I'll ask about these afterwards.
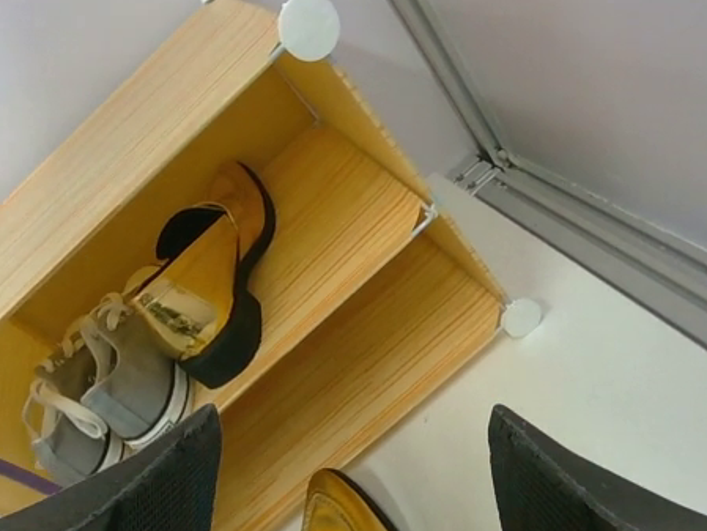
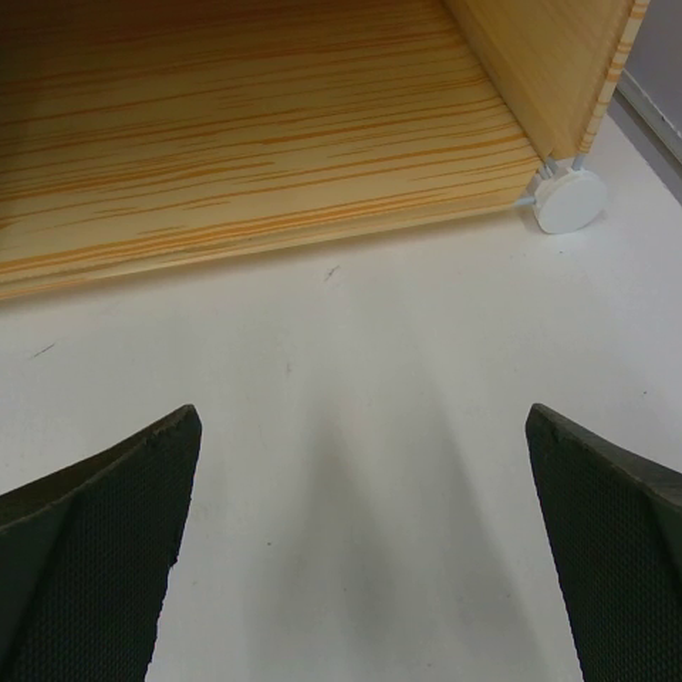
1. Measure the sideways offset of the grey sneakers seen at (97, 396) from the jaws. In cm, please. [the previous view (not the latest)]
19.5 cm to the left
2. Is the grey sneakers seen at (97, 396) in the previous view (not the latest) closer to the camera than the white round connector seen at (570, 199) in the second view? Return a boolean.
False
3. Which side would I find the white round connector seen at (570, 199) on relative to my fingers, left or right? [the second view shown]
Right
